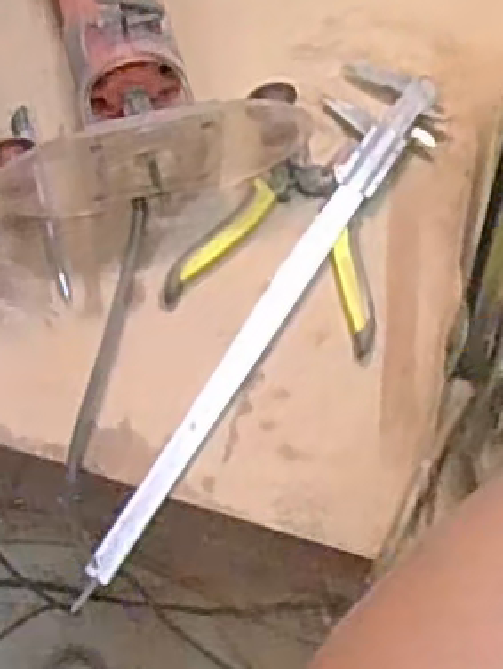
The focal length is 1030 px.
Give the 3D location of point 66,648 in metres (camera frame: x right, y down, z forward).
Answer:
(-0.219, 0.374, 1.203)

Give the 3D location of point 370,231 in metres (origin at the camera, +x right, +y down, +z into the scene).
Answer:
(0.076, -0.066, 0.681)

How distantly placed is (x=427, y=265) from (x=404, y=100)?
11.2cm

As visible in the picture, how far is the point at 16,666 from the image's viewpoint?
1.203 meters

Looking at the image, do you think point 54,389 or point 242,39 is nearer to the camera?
point 54,389

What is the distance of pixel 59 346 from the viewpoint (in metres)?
0.647

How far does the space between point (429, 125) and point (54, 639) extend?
795mm

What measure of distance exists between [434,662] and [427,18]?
1.867ft

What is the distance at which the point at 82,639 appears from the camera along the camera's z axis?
3.953ft

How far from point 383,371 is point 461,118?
0.598 ft

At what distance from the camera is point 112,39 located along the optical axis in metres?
0.637

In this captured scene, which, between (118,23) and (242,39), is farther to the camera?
(242,39)

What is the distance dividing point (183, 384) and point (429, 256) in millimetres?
180

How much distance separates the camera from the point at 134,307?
657 mm

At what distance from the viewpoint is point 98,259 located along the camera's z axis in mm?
667

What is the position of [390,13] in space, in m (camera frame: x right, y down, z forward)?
(0.095, -0.222, 0.735)

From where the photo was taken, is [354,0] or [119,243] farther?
[354,0]

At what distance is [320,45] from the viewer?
28.63 inches

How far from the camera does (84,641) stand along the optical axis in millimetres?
1205

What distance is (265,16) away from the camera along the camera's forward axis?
0.735m

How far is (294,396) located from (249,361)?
0.117ft
